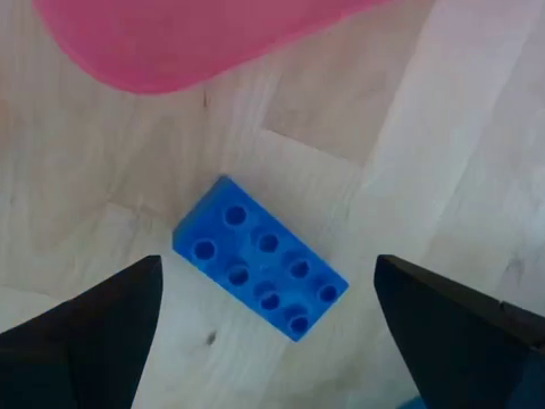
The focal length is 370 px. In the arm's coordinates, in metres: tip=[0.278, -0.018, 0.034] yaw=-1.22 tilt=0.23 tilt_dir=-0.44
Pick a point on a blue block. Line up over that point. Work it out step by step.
Blue block: pixel (259, 273)
Spot straight below the gripper: (256, 251)
Gap right in the image: about 0.001 m
Gap up in the image: about -0.009 m
Image right, in the arm's axes = (cos(yaw), sin(yaw)) = (cos(-1.22), sin(-1.22)) = (0.344, -0.939)
Image up, in the arm's axes = (-sin(yaw), cos(yaw)) = (0.939, 0.344)
Move = gap right * image right + gap up * image up = 0.001 * (0.344, -0.939) + (-0.009) * (0.939, 0.344) = (-0.008, -0.004) m
Goal = tip + move = (0.278, -0.018) + (-0.008, -0.004) = (0.270, -0.022) m
Distance to move = sqrt((-0.008)^2 + (-0.004)^2) = 0.009 m
Lined up already (within 0.02 m)? 0.009 < 0.02, so yes
